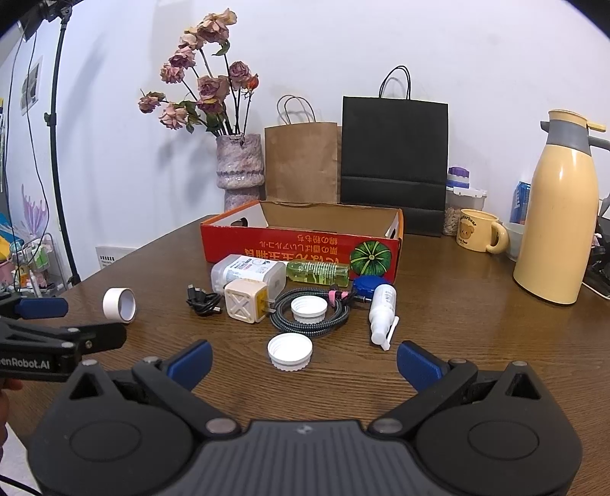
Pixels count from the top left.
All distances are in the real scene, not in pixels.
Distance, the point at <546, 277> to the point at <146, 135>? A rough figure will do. 122 cm
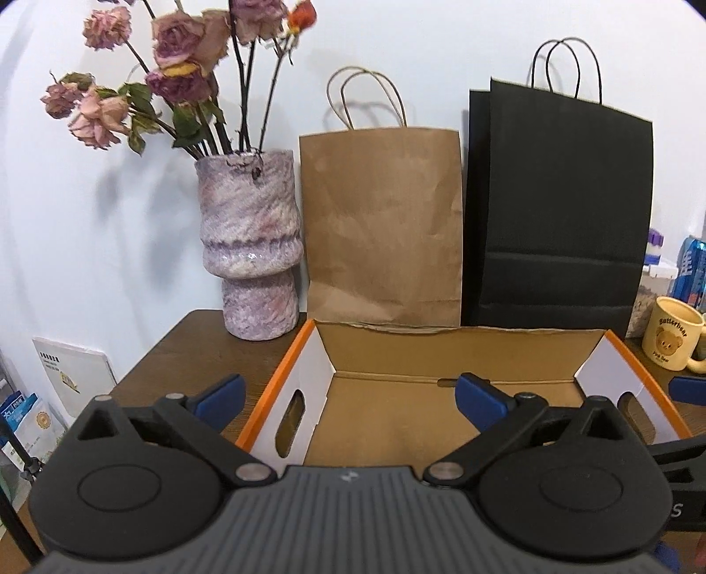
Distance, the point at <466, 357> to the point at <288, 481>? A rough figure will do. 30 cm
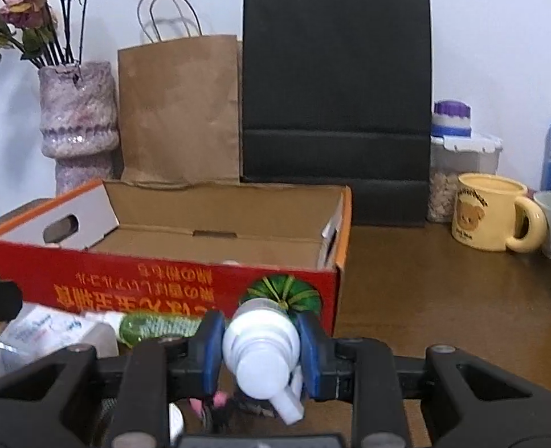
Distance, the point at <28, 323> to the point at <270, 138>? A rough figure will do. 39 cm
